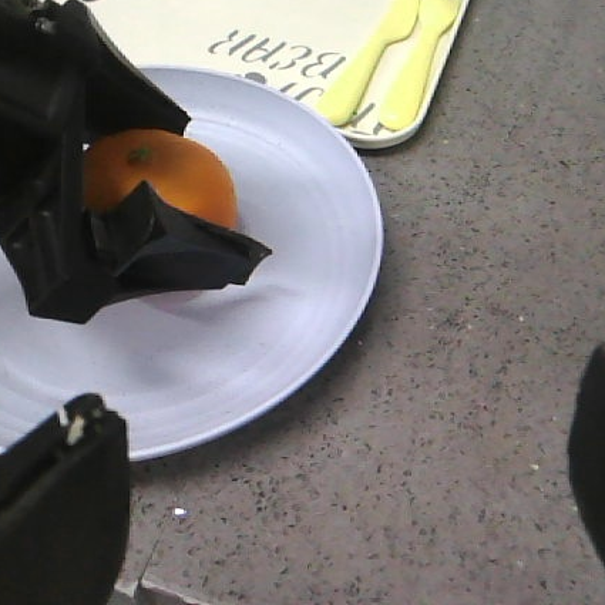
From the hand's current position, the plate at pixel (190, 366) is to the left.
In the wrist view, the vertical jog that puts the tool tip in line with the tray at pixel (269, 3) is 5.8 centimetres up.
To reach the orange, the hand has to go left.
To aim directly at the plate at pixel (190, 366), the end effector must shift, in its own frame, down.
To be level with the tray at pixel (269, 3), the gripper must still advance 40.9 centimetres.
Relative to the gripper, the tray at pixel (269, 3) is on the left.
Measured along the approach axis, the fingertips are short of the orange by 18.5 centimetres.
